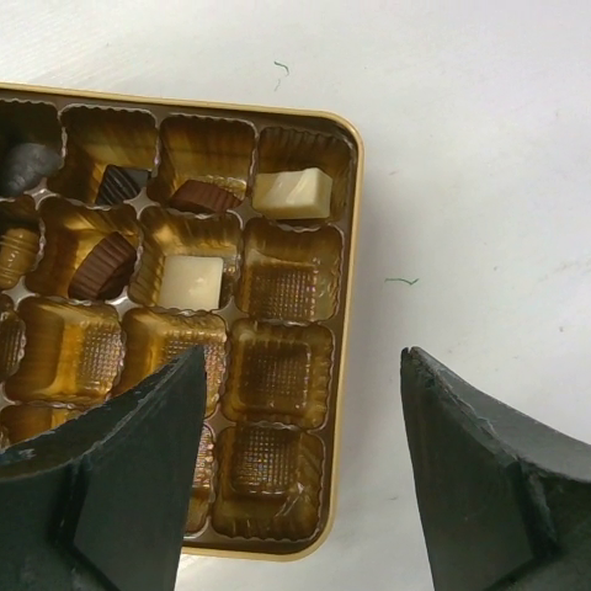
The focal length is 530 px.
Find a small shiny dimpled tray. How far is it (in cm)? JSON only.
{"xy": [134, 234], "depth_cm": 24.4}
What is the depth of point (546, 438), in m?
0.084
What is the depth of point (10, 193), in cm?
24.3
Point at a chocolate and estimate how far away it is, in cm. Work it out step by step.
Pixel: (101, 273)
Edge pixels: (83, 298), (129, 241)
Span in the image = √((129 - 83)² + (298 - 241)²) = 73 px
Real span ≈ 3.2 cm
Depth = focal length · real span / span in the image = 530 · 3.2 / 73 = 23.2 cm
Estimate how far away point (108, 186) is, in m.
0.248
